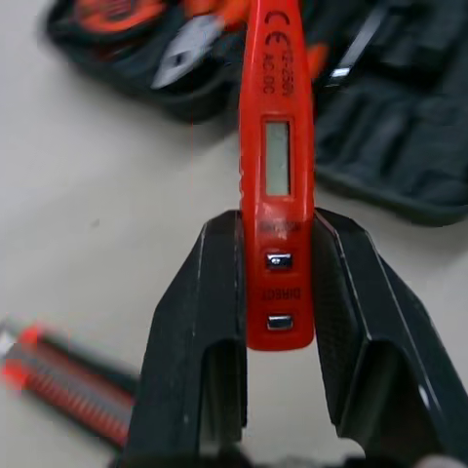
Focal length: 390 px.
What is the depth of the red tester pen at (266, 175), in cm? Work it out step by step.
Actual size ≈ 1.7 cm
Edges: (241, 175), (313, 175)
Apparent size = 313 - 241 = 72 px
Depth = focal length * actual size / apparent size = 390 * 1.7 / 72 = 9.2 cm
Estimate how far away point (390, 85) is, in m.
0.208
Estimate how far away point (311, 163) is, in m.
0.093
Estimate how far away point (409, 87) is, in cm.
20.7
